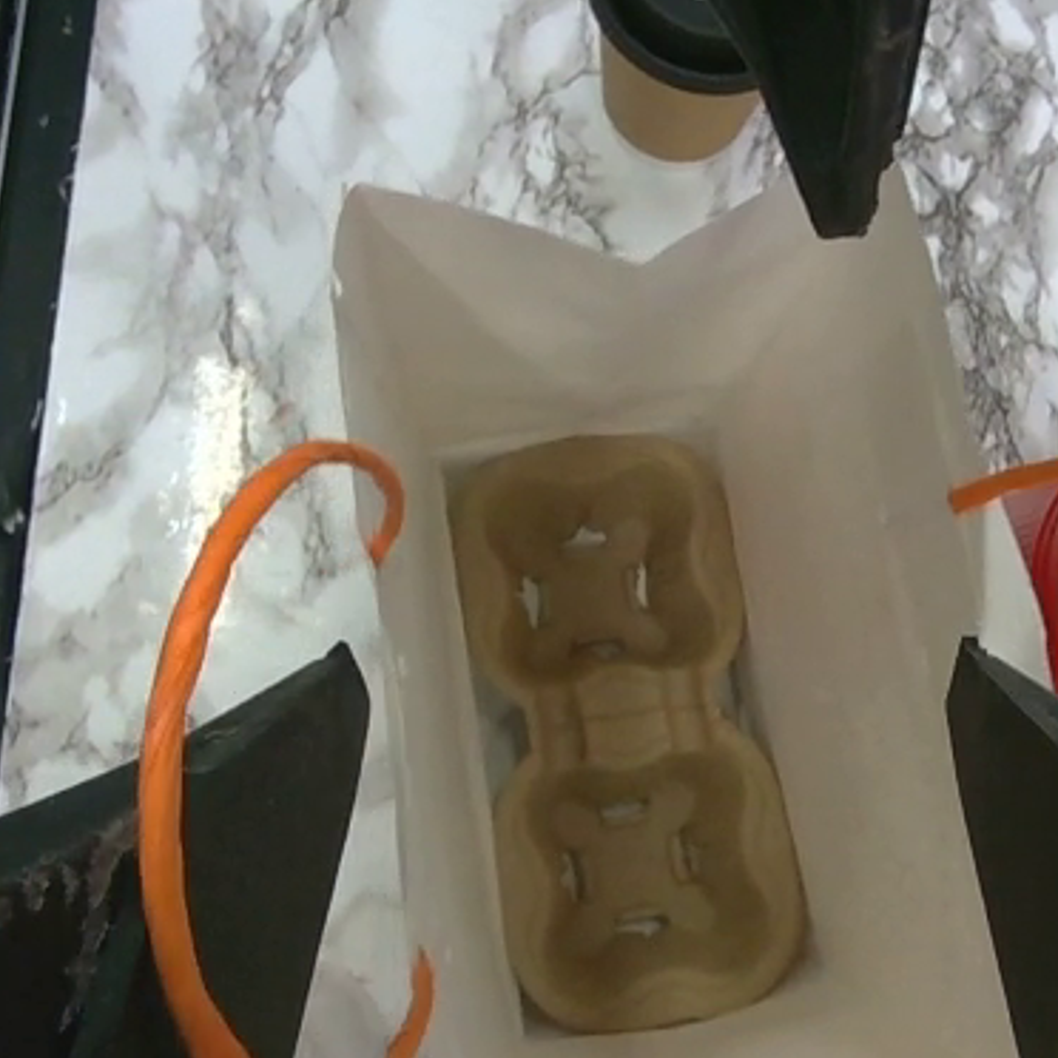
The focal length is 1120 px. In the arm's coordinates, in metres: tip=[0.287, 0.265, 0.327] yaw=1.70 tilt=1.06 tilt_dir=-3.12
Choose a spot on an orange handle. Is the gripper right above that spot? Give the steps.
Orange handle: at (214, 1045)
Going straight down, the gripper lands at: (552, 725)
Error right in the image ≈ -0.045 m
Error up in the image ≈ -0.034 m
Image right, in the arm's axes = (cos(yaw), sin(yaw)) = (cos(1.70), sin(1.70)) = (-0.129, 0.992)
Image up, in the arm's axes = (-sin(yaw), cos(yaw)) = (-0.992, -0.129)
Move = error right · image right + error up · image up = -0.045 · (-0.129, 0.992) + (-0.034) · (-0.992, -0.129) = (0.040, -0.040) m
Target = tip + move = (0.287, 0.265) + (0.040, -0.040) = (0.327, 0.225) m
Distance to move = √(0.040² + (-0.040)²) = 0.057 m
Lined up (within 0.02 m)? 0.057 ≥ 0.02, so no
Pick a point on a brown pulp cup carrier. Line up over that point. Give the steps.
Brown pulp cup carrier: at (644, 840)
Going straight down, the gripper lands at: (552, 725)
Error right in the image ≈ 0.033 m
Error up in the image ≈ -0.042 m
Image right, in the arm's axes = (cos(yaw), sin(yaw)) = (cos(1.70), sin(1.70)) = (-0.129, 0.992)
Image up, in the arm's axes = (-sin(yaw), cos(yaw)) = (-0.992, -0.129)
Move = error right · image right + error up · image up = 0.033 · (-0.129, 0.992) + (-0.042) · (-0.992, -0.129) = (0.037, 0.038) m
Target = tip + move = (0.287, 0.265) + (0.037, 0.038) = (0.324, 0.303) m
Distance to move = √(0.037² + 0.038²) = 0.053 m
Already lined up (within 0.02 m)? 0.053 ≥ 0.02, so no
